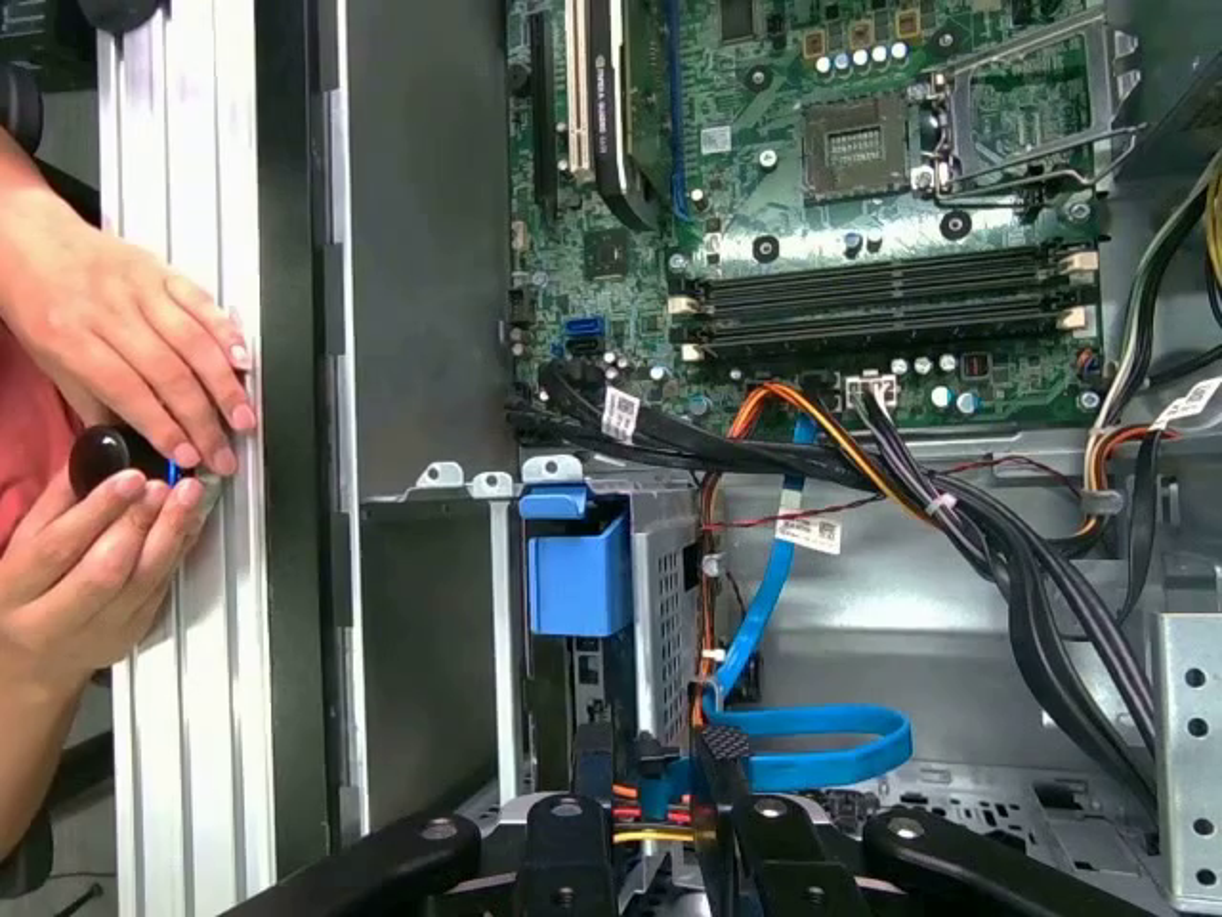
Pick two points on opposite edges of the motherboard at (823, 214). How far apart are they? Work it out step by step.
Actual size ~ 24.8 cm
Endpoints: (512, 214), (1098, 214)
Size in pixels = 1098 - 512 = 586 px
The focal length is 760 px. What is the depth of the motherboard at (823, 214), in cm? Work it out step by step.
Distance = focal length * actual size / size in pixels = 760 * 24.8 / 586 = 32.2 cm
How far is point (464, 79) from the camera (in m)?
0.320
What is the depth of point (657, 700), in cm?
21.5
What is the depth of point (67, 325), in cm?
40.8
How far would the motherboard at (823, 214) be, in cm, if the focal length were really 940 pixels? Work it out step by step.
Distance = focal length * actual size / size in pixels = 940 * 24.8 / 586 = 39.8 cm
